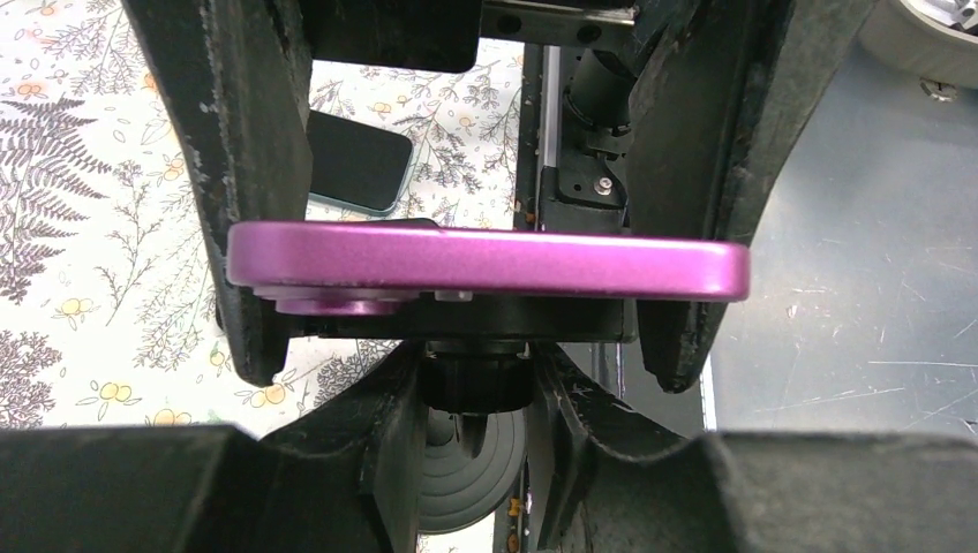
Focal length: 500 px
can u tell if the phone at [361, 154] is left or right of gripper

Left.

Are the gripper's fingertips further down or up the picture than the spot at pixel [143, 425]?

Up.

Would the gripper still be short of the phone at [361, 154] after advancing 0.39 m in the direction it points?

No.

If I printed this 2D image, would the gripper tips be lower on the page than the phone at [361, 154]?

Yes.

